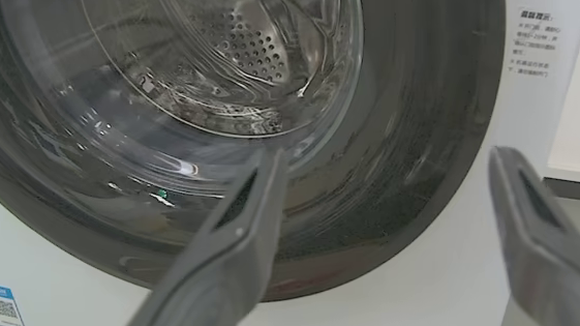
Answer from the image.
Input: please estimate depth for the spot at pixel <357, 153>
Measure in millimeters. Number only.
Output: 399
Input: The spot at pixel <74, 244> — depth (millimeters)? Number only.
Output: 523
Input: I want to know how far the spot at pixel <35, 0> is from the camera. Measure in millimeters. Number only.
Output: 459
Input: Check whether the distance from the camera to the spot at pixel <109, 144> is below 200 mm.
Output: No.
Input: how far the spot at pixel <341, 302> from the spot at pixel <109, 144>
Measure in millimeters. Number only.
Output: 268
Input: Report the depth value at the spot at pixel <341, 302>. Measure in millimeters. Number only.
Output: 521
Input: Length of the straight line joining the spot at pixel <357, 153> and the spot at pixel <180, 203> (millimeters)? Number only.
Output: 179
